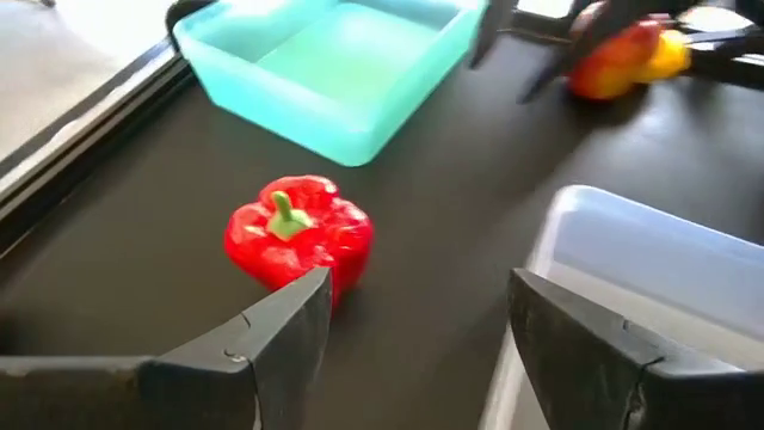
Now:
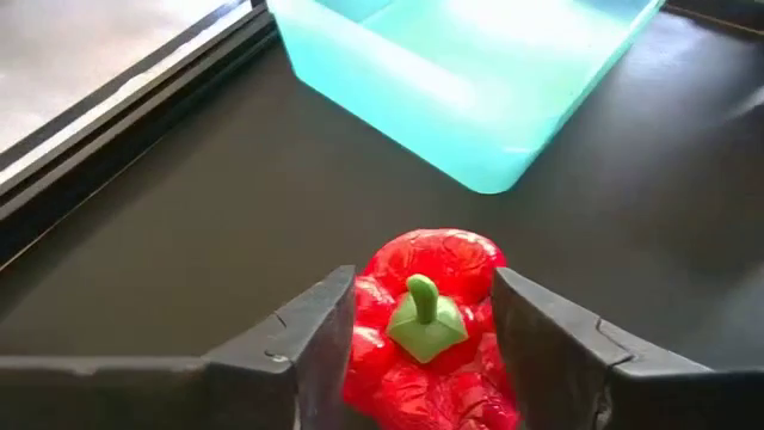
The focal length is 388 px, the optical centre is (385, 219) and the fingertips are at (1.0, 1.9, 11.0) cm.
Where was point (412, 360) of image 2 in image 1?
[280, 241]
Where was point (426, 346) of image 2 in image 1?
[287, 232]
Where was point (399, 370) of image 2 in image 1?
[271, 246]
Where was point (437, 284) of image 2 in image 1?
[293, 200]
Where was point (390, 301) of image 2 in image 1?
[269, 214]
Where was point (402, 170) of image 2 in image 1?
[294, 158]
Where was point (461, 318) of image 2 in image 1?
[308, 217]
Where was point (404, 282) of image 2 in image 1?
[273, 204]
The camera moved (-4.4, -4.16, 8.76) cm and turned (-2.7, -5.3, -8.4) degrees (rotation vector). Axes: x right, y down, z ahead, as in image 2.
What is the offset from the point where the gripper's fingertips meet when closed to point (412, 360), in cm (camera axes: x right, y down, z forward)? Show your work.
In image 1: (280, 241)
Lens distortion: small
Corrected for the turn = (280, 241) rotated by (2.7, 5.3, 8.4) degrees = (317, 210)
Disparity in y = 210 - 360 = -150 px
Pixels from centre = 210 - 219 = -9 px
Depth = (focal length * move down - pixels from centre * move ahead) / disparity = (388 * (-4.16) - (-9) * 8.76) / (-150) = (-1614.08 - (-78.84)) / (-150) = -1535.24 / (-150) = 10.2 cm
Right of the camera = (x - centre x) * depth / focal length = (412 - 385) * 10.2 / 388 = 0.7 cm
Down from the camera = (y - centre y) * depth / focal length = (360 - 219) * 10.2 / 388 = 3.7 cm
From the fingertips = (right, down, depth) - fingertips = (0.7, 3.7, 10.2) - (1.0, 1.9, 11.0) = (-0.3, 1.8, -0.8) cm
Between the fingers? maybe
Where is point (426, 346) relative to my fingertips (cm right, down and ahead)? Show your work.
In image 1: (287, 232)
Lens distortion: small
Corrected for the turn = (287, 232) rotated by (2.7, 5.3, 8.4) degrees = (325, 202)
Disparity in y = 202 - 346 = -144 px
Pixels from centre = 202 - 219 = -17 px
Depth = (focal length * move down - pixels from centre * move ahead) / disparity = (388 * (-4.16) - (-17) * 8.76) / (-144) = (-1614.08 - (-148.92)) / (-144) = -1465.16 / (-144) = 10.2 cm
Right of the camera = (x - centre x) * depth / focal length = (426 - 385) * 10.2 / 388 = 1.1 cm
Down from the camera = (y - centre y) * depth / focal length = (346 - 219) * 10.2 / 388 = 3.3 cm
From the fingertips = (right, down, depth) - fingertips = (1.1, 3.3, 10.2) - (1.0, 1.9, 11.0) = (0.1, 1.4, -0.8) cm
Between the fingers? maybe
